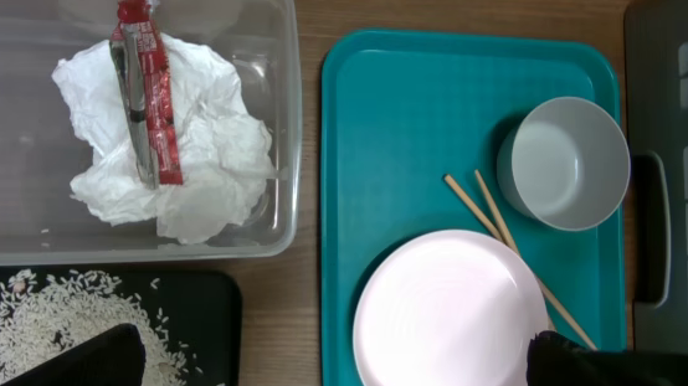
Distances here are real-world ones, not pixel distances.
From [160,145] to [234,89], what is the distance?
0.247 ft

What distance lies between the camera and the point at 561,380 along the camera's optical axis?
8.2 centimetres

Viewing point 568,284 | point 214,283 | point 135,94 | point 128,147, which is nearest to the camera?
point 135,94

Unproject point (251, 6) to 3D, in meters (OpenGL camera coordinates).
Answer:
(-0.064, 0.129, -0.281)

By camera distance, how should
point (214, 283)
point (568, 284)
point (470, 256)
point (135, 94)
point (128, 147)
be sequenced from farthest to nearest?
1. point (568, 284)
2. point (470, 256)
3. point (214, 283)
4. point (128, 147)
5. point (135, 94)

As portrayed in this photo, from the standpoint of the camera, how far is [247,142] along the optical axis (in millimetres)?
328

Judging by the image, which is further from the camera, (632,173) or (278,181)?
(632,173)

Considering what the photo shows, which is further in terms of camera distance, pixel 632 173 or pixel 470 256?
pixel 632 173

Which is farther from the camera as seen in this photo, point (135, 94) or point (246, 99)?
point (246, 99)

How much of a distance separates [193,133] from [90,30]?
12.3 centimetres

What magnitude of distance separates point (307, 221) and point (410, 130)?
130 mm

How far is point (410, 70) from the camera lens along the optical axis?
15.43 inches

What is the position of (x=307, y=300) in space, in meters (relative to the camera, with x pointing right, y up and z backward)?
(-0.033, -0.098, -0.363)

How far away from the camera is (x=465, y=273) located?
380 millimetres

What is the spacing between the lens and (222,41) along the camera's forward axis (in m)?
0.352

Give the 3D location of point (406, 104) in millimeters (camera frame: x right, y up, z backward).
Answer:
(60, 84, -389)

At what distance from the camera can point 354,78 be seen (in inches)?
15.04

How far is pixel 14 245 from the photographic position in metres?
0.319

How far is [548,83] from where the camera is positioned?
1.366 feet

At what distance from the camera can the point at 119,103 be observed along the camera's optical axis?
1.075 ft

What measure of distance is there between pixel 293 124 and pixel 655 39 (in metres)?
0.387

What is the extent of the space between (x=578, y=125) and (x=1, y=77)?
20.11 inches

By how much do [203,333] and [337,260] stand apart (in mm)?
133
